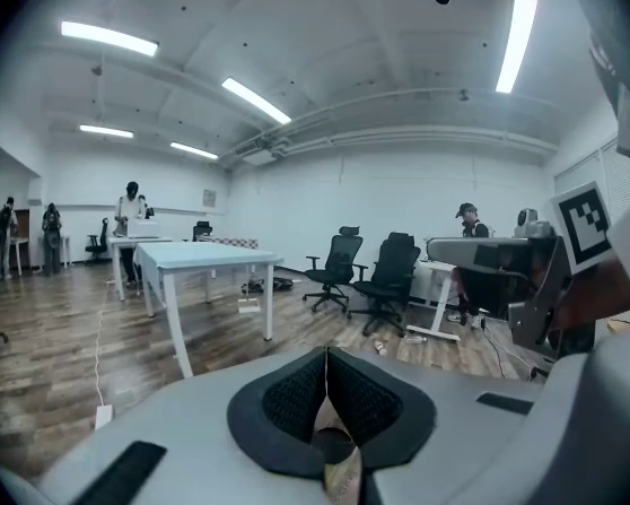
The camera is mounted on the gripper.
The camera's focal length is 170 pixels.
How far do you reckon the surface at (300, 286) is from the surface at (298, 139)? approx. 323 centimeters
The surface at (194, 223) is further than the surface at (269, 128) by how much? approx. 129 centimeters
What's farther from the viewpoint: the surface at (300, 286) or the surface at (298, 139)? the surface at (298, 139)
Tell me how far it is between the surface at (269, 128) and the surface at (194, 223). approx. 347 centimeters
